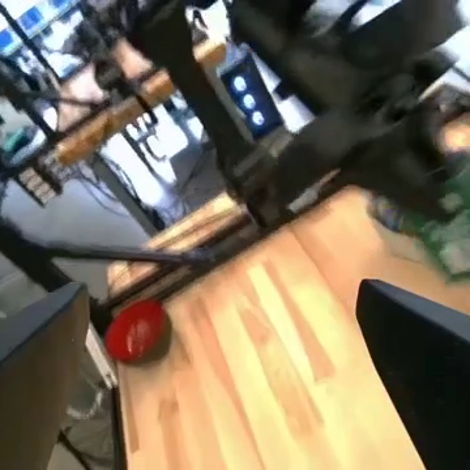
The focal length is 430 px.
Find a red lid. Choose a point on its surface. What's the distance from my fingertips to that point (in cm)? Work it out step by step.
Where the fingertips would meet: pixel (233, 305), depth ≈ 10.9 cm
Red lid: pixel (135, 330), depth ≈ 70.5 cm
Forward = object depth - fingertip depth = 70.5 - 10.9 = 59.6 cm
Right of the fingertips ≈ -10.5 cm
Down from the fingertips ≈ 14.5 cm
Straight-line distance = √(forward² + right² + down²) = √(59.6² + (-10.5)² + 14.5²) = 62.2 cm
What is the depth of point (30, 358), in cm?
7.5
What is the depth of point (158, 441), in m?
0.59
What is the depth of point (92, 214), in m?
2.76
